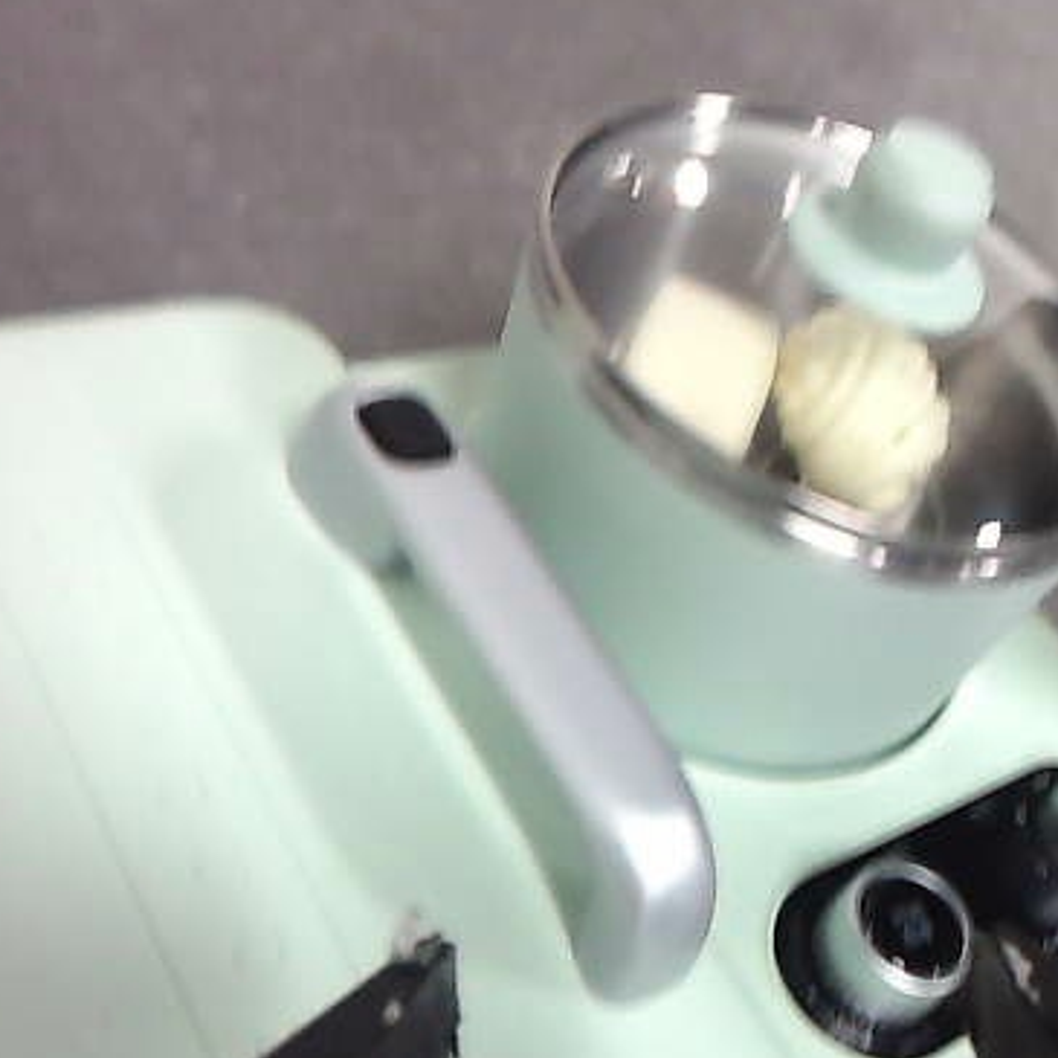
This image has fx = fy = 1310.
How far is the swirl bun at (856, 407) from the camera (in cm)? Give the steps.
Physical size ~ 4.9 cm
Edge pixels: (774, 366), (943, 451)
Size in pixels = sqrt((943 - 774)**2 + (451 - 366)**2) = 189 px
Depth = focal length * physical size / size in pixels = 1310 * 4.9 / 189 = 34.0 cm
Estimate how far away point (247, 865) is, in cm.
24.2
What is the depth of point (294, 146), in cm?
51.5
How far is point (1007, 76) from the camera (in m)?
0.799
